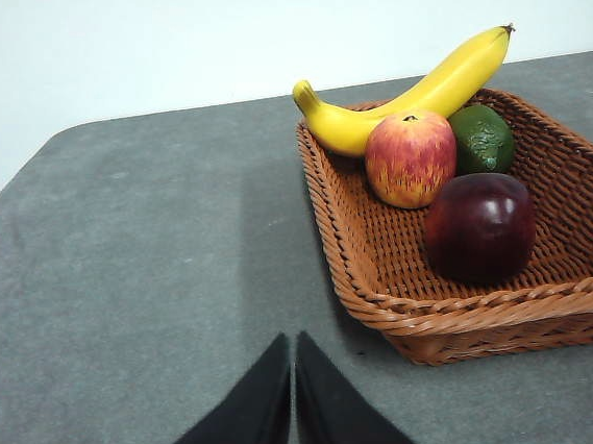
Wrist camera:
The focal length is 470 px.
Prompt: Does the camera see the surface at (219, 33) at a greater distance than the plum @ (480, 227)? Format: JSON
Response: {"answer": true}

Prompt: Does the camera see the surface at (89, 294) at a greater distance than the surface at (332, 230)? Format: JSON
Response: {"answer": true}

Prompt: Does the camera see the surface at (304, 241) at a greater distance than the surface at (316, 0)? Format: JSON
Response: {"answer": false}

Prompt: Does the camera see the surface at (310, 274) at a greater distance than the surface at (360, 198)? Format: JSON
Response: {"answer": false}

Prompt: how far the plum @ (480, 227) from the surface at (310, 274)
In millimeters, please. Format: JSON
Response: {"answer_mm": 121}

